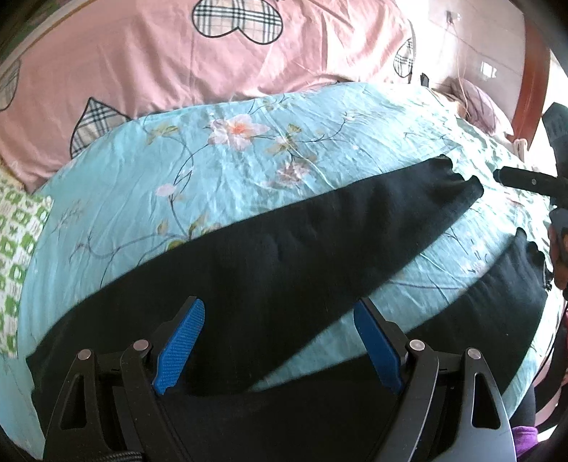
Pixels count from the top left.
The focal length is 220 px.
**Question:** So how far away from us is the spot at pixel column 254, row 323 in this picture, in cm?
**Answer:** 17.2

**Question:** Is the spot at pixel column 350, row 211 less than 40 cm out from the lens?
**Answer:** Yes.

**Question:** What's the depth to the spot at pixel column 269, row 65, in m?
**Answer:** 0.403

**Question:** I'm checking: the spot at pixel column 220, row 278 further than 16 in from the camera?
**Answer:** No.

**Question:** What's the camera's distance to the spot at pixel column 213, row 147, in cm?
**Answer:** 34.2

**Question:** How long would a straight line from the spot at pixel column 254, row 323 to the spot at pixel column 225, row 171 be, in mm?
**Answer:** 219

